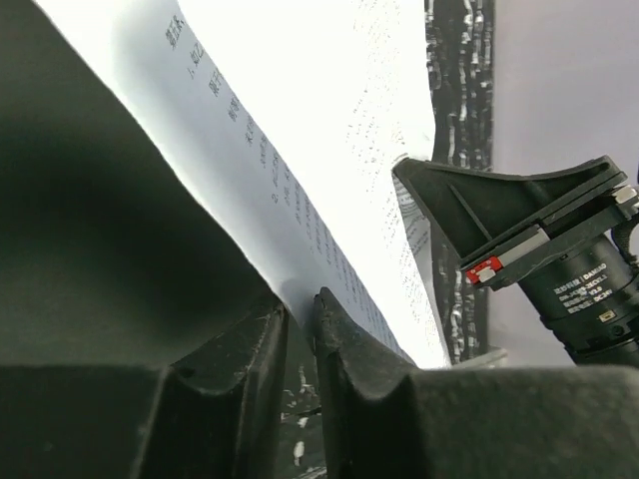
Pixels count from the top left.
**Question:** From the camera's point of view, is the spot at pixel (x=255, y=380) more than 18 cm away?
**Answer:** No.

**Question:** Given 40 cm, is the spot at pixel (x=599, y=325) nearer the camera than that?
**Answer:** Yes.

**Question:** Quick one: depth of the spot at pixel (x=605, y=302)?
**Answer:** 23.9 cm.

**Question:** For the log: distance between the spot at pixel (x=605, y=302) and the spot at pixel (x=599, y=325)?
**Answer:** 1.4 cm.

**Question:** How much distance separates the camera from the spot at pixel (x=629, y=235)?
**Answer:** 24.8 cm.

